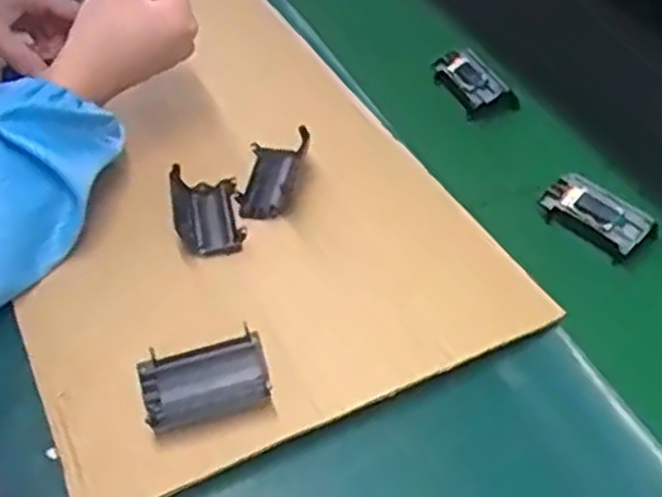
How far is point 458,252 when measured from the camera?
0.52 metres

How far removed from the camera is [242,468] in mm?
443

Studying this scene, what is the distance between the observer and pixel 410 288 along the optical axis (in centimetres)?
50.9

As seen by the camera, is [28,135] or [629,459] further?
[28,135]

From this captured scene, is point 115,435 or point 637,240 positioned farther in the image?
point 637,240

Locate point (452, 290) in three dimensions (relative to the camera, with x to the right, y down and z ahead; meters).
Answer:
(0.073, 0.025, 0.502)

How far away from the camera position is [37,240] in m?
0.54

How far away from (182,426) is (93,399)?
68mm

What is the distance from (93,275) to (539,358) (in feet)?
0.97

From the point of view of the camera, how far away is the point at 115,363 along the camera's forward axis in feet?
1.65

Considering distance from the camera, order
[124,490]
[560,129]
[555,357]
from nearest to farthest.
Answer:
[124,490] < [555,357] < [560,129]

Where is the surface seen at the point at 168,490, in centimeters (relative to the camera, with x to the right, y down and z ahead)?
(-8.5, 12.6, 42.8)

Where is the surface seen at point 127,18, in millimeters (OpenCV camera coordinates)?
(-150, -170, 604)

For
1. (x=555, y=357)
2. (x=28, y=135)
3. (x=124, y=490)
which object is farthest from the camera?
(x=28, y=135)

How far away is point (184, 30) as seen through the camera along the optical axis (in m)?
0.64

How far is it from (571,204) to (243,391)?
0.27 metres

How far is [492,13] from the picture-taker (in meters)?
1.30

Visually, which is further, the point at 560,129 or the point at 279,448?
the point at 560,129

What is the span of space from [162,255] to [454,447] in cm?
23.5

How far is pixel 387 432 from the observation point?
0.46 meters

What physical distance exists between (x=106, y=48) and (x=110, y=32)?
13mm

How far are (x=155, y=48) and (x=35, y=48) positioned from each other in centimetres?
18.4

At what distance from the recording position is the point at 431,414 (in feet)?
1.54
